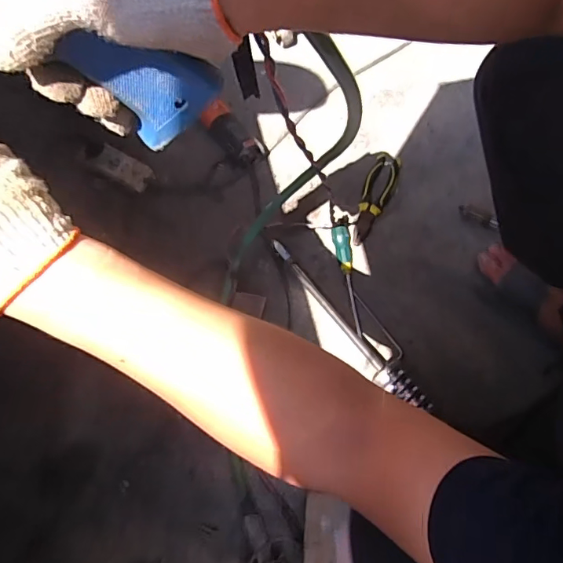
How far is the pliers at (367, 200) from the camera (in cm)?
90.9
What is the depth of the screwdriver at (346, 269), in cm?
85.2
